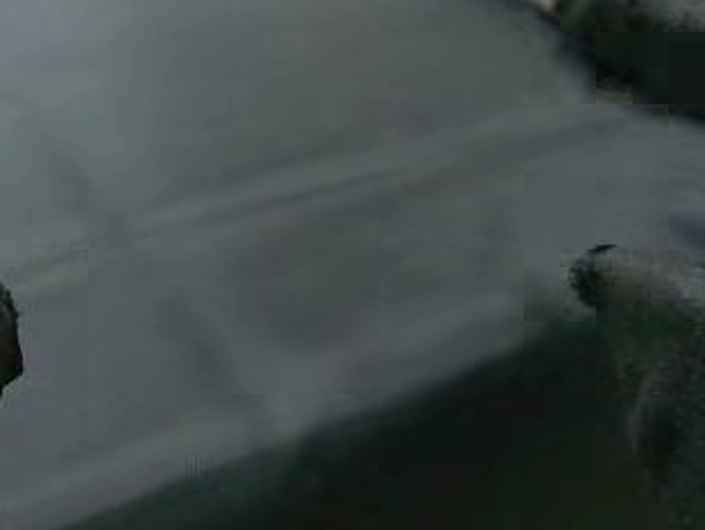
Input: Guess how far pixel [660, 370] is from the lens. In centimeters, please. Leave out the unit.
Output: 9.2
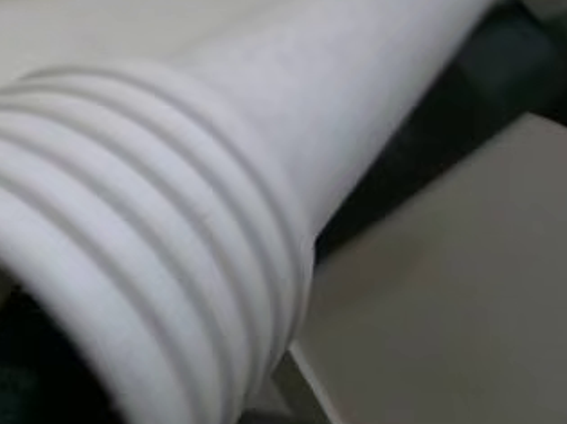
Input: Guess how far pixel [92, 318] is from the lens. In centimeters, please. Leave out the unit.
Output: 6.2
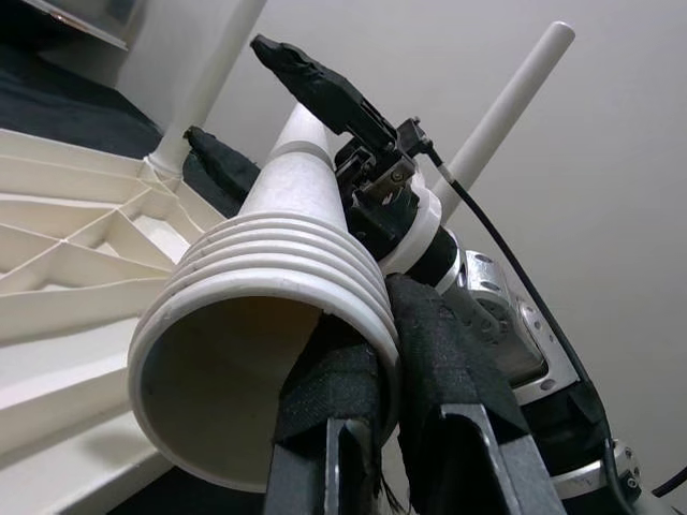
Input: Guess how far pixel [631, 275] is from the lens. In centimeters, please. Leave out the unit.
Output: 64.3
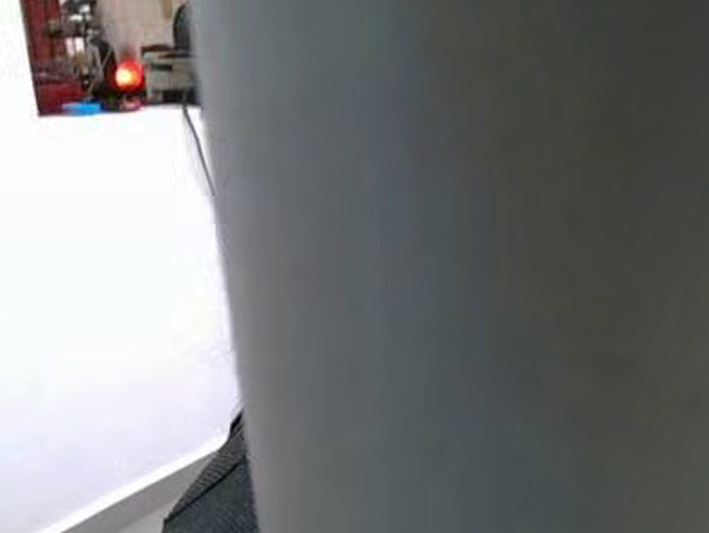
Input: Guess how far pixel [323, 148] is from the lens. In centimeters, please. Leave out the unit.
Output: 4.9
